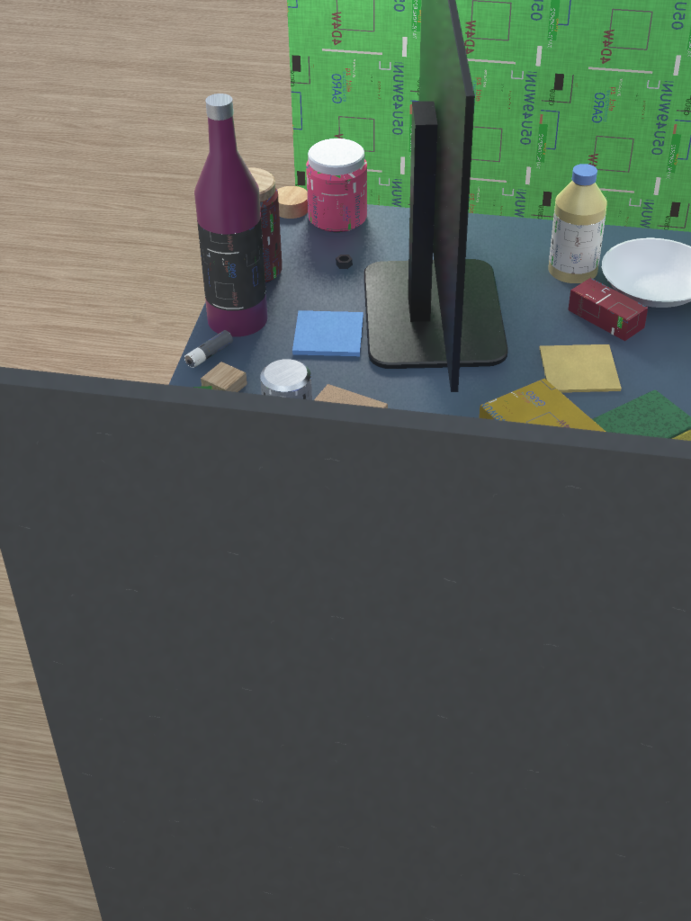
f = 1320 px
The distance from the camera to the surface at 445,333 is 1.45 m.
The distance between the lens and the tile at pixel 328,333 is 1.64 m.
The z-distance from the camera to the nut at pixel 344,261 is 1.77 m.
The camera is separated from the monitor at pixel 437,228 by 1.52 m.
